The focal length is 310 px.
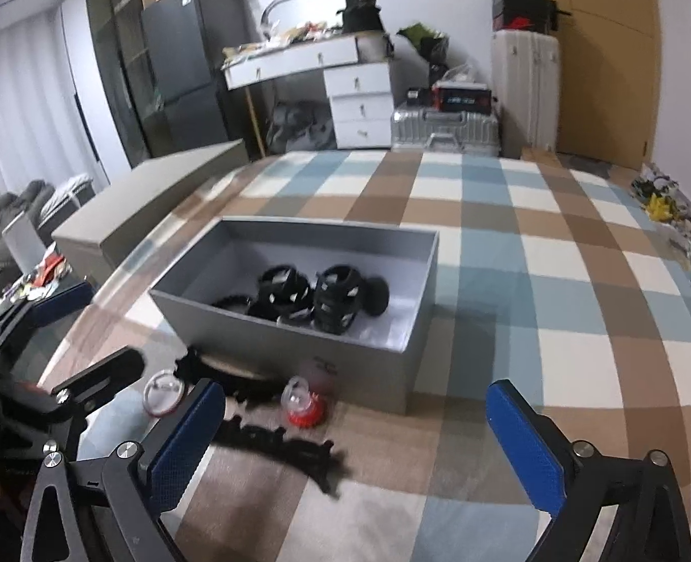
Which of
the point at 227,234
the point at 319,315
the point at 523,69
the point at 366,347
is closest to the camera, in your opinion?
the point at 366,347

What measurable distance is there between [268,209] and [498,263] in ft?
0.95

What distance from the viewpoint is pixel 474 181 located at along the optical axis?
1.262 ft

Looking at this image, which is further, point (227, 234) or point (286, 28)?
point (286, 28)

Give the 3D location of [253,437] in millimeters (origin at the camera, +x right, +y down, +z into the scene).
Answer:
(-53, 88, 156)

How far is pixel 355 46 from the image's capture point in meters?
1.21

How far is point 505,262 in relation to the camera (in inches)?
10.08

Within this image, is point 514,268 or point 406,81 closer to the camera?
point 514,268

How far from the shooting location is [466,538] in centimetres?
10.7

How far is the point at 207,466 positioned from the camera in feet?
0.51

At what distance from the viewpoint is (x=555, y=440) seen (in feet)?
0.20

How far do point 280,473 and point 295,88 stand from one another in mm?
2262

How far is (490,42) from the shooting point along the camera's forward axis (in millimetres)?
1241

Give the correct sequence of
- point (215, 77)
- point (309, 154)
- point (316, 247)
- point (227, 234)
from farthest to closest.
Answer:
point (215, 77)
point (309, 154)
point (227, 234)
point (316, 247)

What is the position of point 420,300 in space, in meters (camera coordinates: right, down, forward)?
(0.038, 0.010, 0.155)

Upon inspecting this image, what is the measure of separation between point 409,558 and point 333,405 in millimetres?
103

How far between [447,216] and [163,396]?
0.32 metres

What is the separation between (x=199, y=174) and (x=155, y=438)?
52.6 cm

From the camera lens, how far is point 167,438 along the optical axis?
0.225ft

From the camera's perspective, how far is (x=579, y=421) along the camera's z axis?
0.450ft

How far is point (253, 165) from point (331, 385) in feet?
1.63

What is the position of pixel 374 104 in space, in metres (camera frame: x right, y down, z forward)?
(0.139, -0.906, 1.415)

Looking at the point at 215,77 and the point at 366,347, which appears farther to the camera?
the point at 215,77
